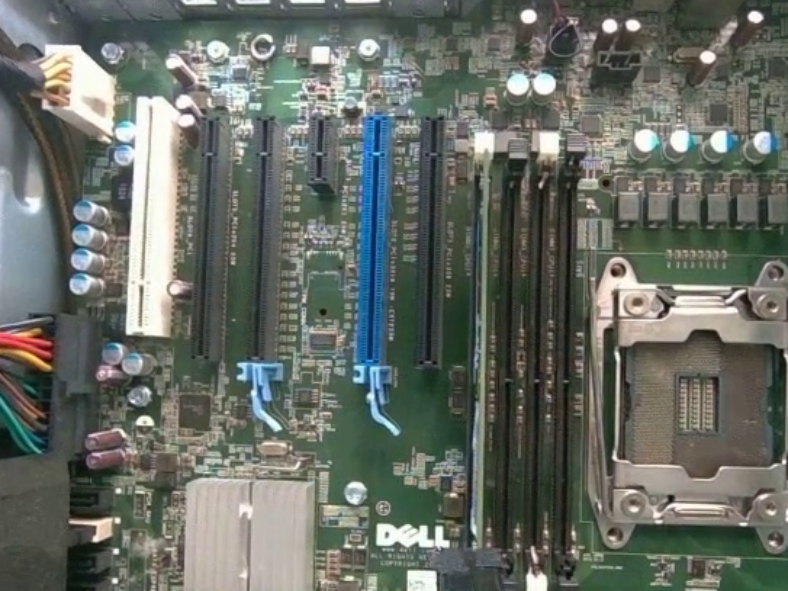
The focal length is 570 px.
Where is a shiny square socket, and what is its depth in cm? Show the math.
Pixel: (698, 407)
Opposite edges: (702, 525), (709, 286)
Size in the image = √((709 - 702)² + (525 - 286)²) = 239 px
Physical size ≈ 8.4 cm
Depth = focal length × physical size / size in the image = 570 × 8.4 / 239 = 20.0 cm
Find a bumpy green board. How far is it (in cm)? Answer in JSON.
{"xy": [325, 292], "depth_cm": 21.4}
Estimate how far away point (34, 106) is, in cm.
19.9
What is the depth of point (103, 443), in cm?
20.6
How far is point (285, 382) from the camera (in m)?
0.21
